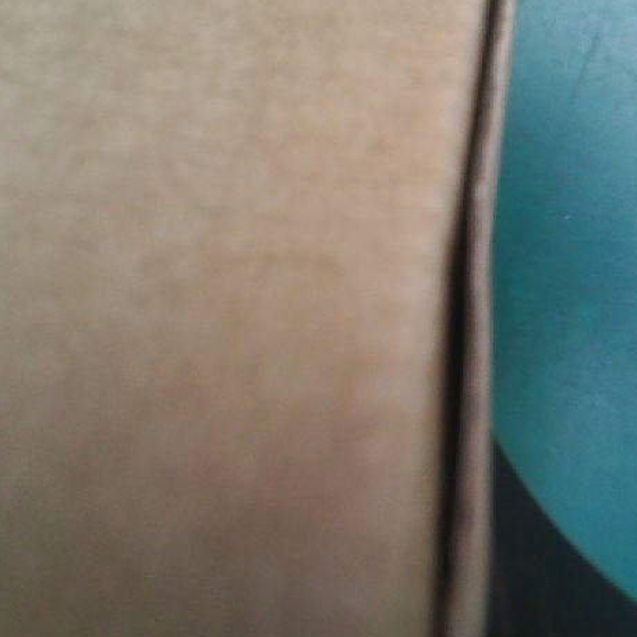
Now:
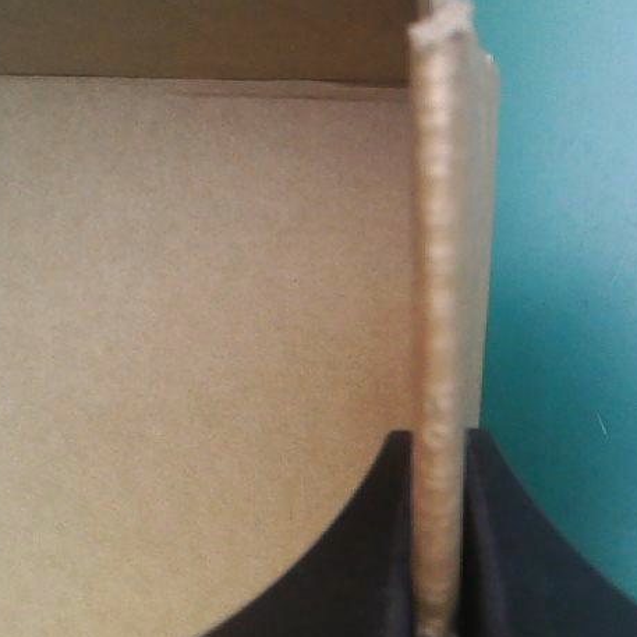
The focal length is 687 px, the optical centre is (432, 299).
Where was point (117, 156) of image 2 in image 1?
out of view
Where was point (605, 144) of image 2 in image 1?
out of view
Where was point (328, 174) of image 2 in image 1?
out of view
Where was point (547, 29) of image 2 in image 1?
out of view
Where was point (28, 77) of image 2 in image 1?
out of view
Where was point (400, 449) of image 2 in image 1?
on the gripper
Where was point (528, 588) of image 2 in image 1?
on the gripper
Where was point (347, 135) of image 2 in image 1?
out of view
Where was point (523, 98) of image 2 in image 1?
out of view
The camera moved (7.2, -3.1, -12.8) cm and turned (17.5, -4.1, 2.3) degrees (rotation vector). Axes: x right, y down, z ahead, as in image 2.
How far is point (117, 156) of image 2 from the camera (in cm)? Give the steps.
Match in image 1: out of view, so can't triangulate
Estimated depth ~ 17.5 cm
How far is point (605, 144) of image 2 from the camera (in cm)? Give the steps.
Match in image 1: out of view, so can't triangulate
Estimated depth ~ 31.4 cm
